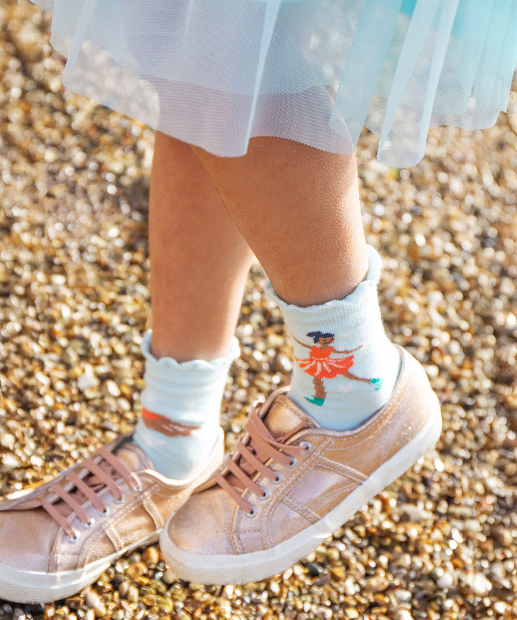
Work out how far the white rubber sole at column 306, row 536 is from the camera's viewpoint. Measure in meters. 0.566
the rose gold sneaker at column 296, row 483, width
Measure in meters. 0.085
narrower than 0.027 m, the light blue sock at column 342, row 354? no
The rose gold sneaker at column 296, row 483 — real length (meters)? 0.186
